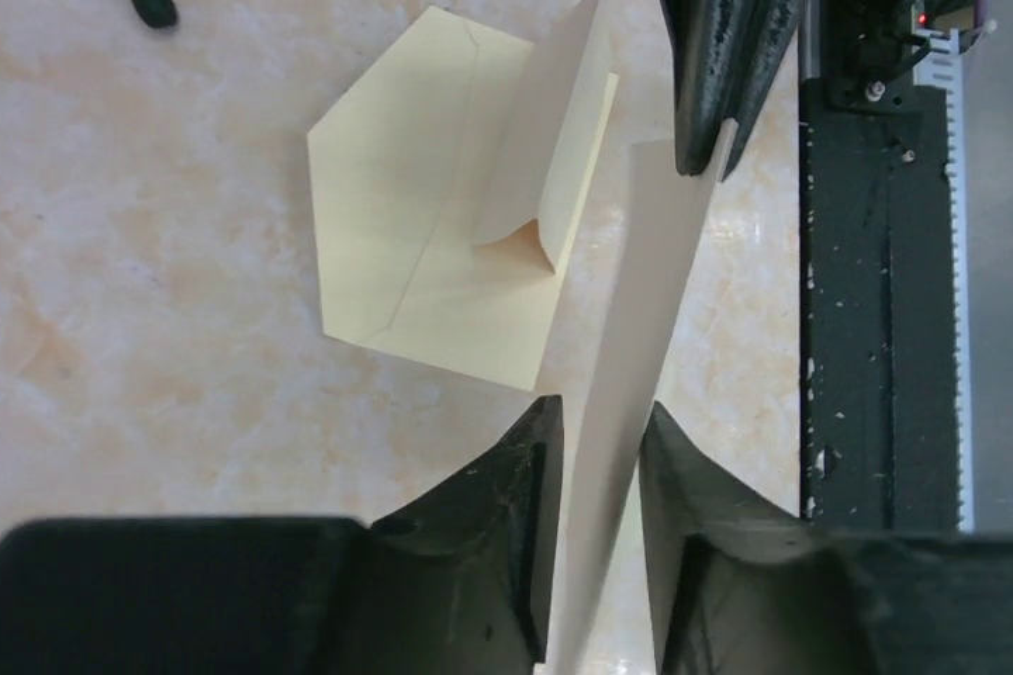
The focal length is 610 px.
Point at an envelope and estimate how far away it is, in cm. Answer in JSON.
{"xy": [456, 141], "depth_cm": 38.1}
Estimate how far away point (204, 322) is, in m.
0.343
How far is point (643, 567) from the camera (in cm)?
38.3
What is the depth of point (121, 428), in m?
0.330
